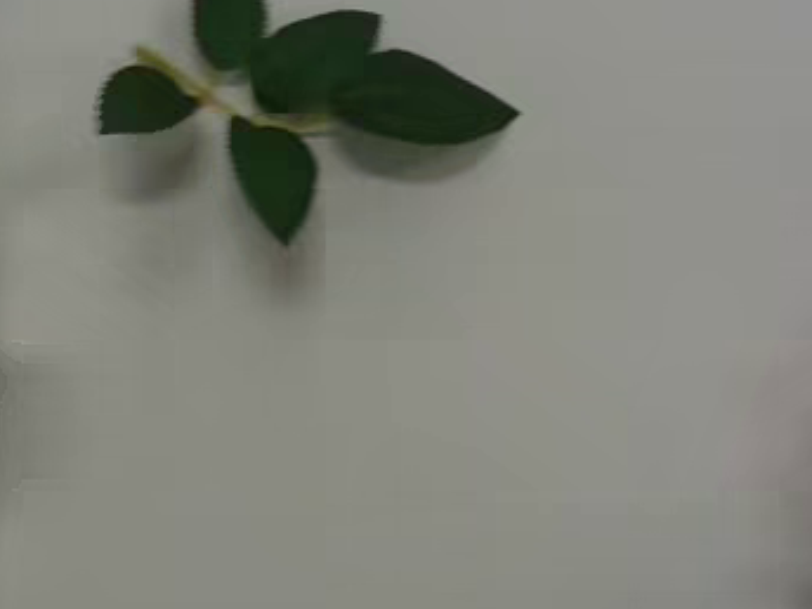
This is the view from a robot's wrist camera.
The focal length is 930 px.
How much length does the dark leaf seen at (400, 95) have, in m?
0.058

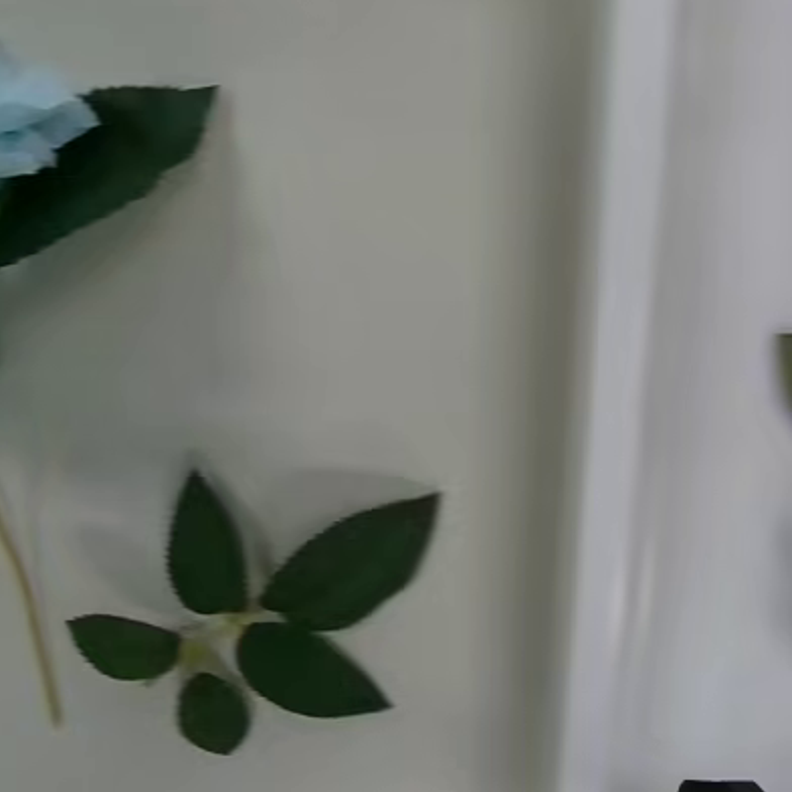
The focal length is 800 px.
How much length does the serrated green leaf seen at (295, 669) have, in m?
0.058

